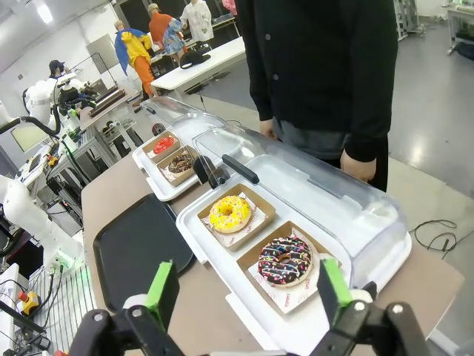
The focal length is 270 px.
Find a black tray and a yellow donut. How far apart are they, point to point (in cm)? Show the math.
Black tray: pixel (142, 237), depth ~ 66.5 cm
Yellow donut: pixel (231, 213), depth ~ 59.2 cm
Offset in the image plane ~ 24.9 cm
Depth offset = 66.5 - 59.2 = 7.3 cm
Total distance = sqrt(offset in the image plane**2 + depth offset**2) = sqrt(24.9**2 + 7.3**2) = 25.9 cm
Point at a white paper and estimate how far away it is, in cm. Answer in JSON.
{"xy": [227, 240], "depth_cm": 55.0}
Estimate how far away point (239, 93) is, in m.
3.262
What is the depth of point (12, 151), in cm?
334.9
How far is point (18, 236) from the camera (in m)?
1.685
